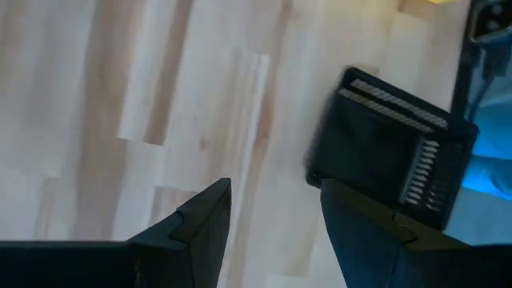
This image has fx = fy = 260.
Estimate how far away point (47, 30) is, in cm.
23.7
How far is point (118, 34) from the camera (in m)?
0.248
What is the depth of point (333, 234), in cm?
9.4
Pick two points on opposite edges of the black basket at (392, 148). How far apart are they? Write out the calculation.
Real size ≈ 15.1 cm
Opposite edges: (322, 122), (463, 173)
Apparent size = √((463 − 322)² + (173 − 122)²) = 150 px
